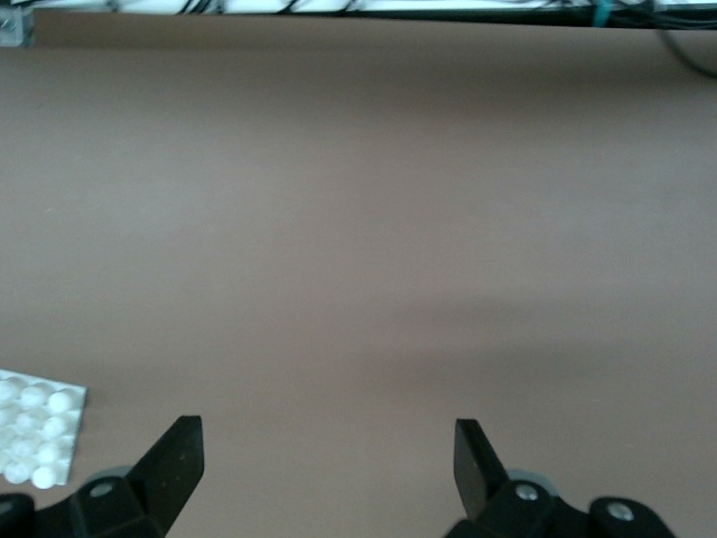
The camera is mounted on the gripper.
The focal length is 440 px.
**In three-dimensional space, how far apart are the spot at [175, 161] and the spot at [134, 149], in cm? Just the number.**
5

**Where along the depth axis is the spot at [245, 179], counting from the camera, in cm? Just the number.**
53

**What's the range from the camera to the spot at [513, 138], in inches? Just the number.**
21

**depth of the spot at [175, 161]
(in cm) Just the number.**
52

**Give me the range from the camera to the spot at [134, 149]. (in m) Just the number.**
0.52

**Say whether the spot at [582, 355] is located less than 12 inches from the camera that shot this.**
No.

